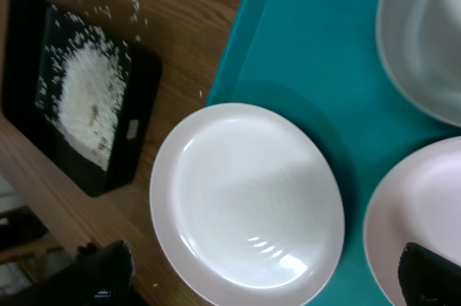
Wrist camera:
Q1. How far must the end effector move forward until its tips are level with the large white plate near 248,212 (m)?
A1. The remaining forward travel before the fingers are even with the large white plate near 248,212 is 0.143 m.

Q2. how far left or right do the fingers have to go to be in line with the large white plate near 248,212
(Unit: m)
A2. The horizontal offset in the image from the tool tip to the large white plate near 248,212 is 0.016 m to the left.

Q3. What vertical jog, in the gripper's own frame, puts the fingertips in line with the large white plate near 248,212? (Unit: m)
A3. For the arm to point straight at the large white plate near 248,212, its up/down shift in gripper coordinates is 0.085 m down.

